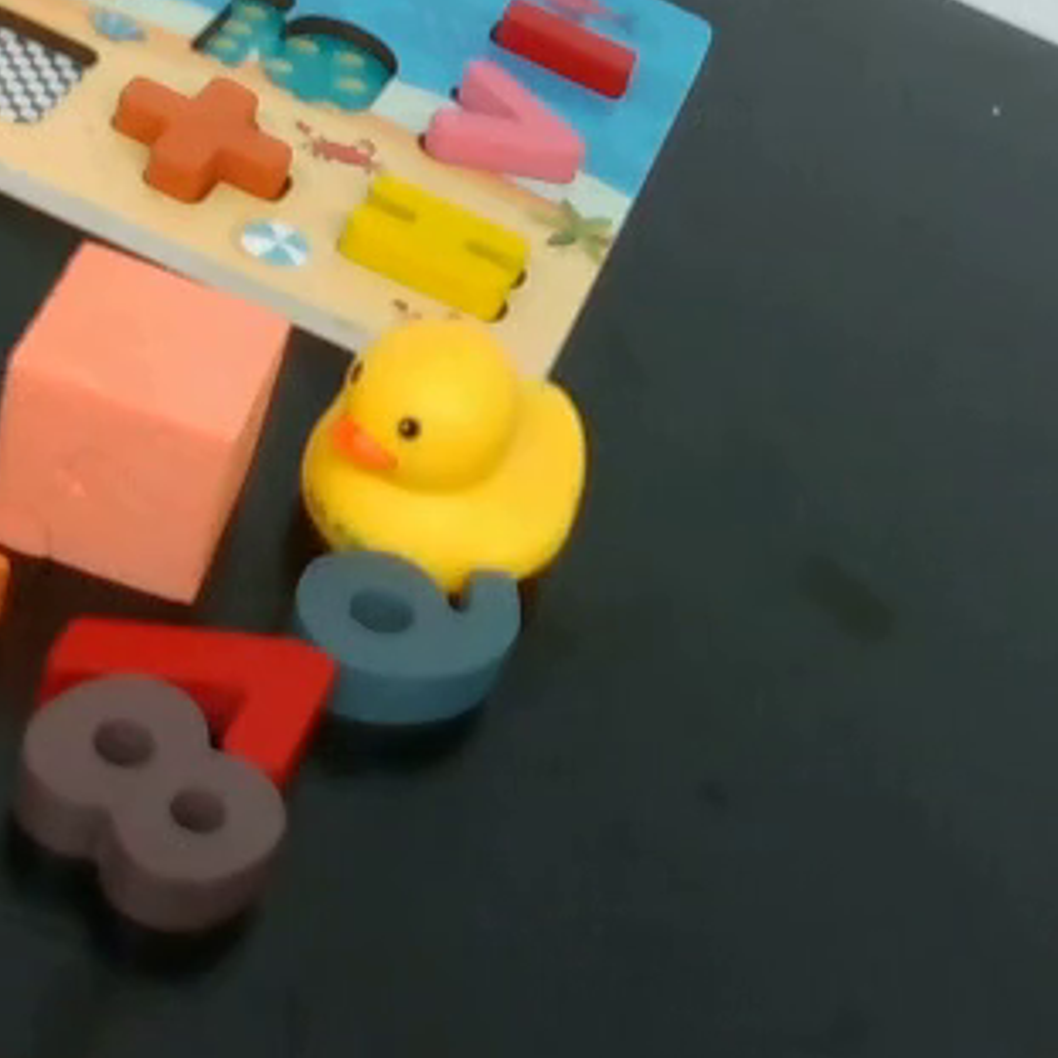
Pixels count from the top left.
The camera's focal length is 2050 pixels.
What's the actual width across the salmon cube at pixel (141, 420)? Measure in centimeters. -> 3.8 centimeters
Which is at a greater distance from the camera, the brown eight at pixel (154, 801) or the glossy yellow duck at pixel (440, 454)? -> the glossy yellow duck
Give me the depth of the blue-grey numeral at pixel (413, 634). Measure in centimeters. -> 32.8 centimeters
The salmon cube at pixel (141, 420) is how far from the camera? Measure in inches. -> 12.2 inches
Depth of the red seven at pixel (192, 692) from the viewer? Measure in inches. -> 12.0 inches
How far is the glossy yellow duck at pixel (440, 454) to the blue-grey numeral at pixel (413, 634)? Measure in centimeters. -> 3.0 centimeters
